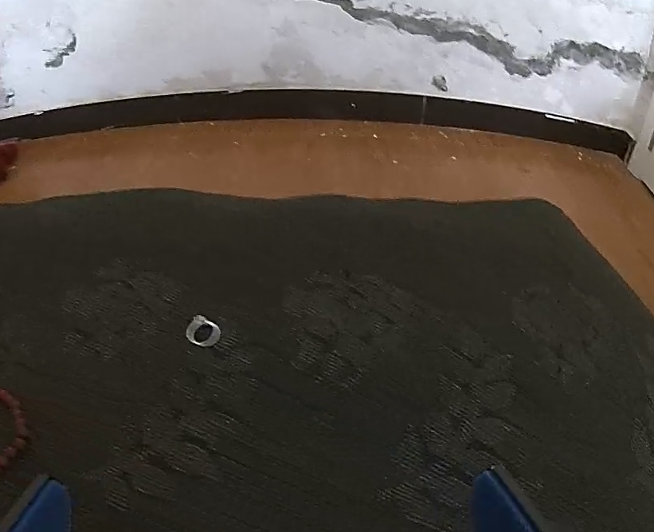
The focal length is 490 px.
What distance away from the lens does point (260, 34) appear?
1353 millimetres

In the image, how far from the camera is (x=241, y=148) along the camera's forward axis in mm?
1390

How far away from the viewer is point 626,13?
123.6 cm

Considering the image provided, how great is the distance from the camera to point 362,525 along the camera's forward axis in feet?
0.718

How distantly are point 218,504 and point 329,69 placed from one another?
1422mm

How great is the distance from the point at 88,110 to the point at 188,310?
145.0cm

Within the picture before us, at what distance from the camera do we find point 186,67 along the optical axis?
1406 mm

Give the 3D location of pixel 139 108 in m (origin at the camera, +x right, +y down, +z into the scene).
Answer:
(-0.599, -0.539, 1.471)

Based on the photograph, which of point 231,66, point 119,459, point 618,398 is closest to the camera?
point 119,459

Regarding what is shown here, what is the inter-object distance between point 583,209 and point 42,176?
5.280ft

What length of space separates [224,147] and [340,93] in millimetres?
403

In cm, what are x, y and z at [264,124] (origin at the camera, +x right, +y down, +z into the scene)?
(-19.1, -45.4, 150.9)

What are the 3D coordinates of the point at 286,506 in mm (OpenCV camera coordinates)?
(-19, 120, 224)

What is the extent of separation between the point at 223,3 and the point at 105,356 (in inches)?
51.68

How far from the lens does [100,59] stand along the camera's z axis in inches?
53.31

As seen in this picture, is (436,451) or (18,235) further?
(18,235)

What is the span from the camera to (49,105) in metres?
1.431

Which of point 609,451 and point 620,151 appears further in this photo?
point 620,151

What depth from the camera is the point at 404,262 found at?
0.370 meters

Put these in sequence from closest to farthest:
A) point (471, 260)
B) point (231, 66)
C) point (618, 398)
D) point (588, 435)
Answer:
point (588, 435) → point (618, 398) → point (471, 260) → point (231, 66)

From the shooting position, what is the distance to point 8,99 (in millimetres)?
1387

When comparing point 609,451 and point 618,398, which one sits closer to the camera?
point 609,451

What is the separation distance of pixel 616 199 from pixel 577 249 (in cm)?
120.1
